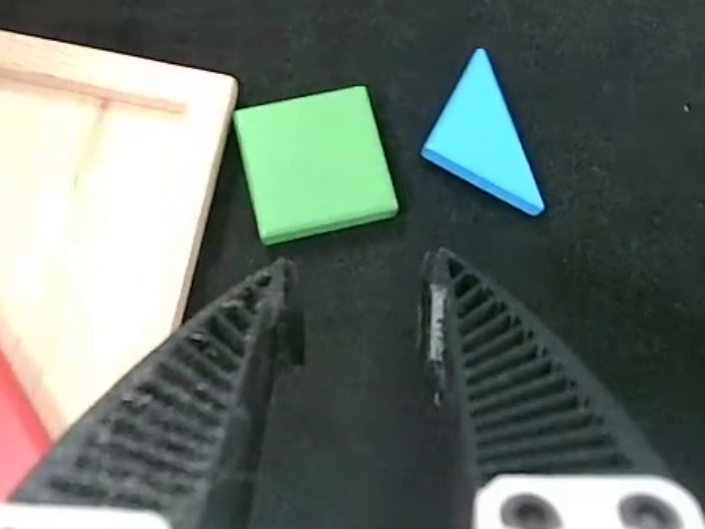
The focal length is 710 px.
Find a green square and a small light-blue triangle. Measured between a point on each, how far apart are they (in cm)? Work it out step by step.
Green square: pixel (313, 156), depth ≈ 18.2 cm
Small light-blue triangle: pixel (473, 143), depth ≈ 18.6 cm
Gap in the image plane ≈ 4.2 cm
Depth gap = 18.6 − 18.2 = 0.4 cm
Distance = √(gap in the image plane² + depth gap²) = √(4.2² + 0.4²) = 4.2 cm
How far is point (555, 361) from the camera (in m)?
0.107
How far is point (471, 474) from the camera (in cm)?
8.8
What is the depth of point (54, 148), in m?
0.187
